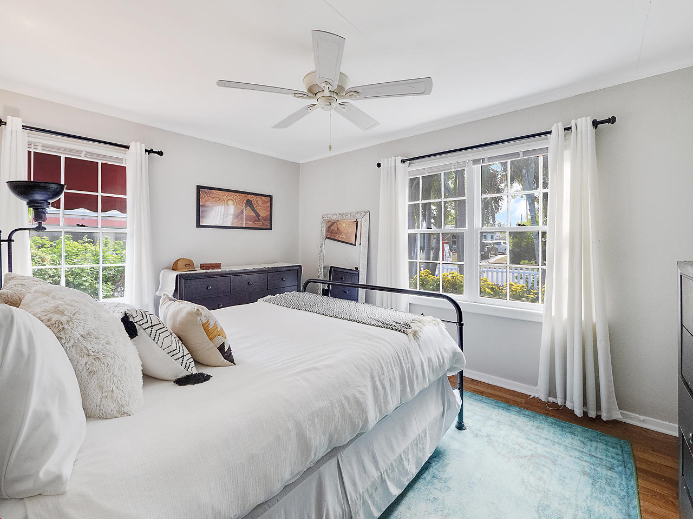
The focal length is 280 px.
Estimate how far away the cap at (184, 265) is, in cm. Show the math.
Edges: (171, 266), (194, 266)
Actual size ≈ 22.9 cm
Size in the image = 194 − 171 = 23 px
Depth = focal length × actual size ÷ size in the image = 280 × 22.9 ÷ 23 = 278.8 cm
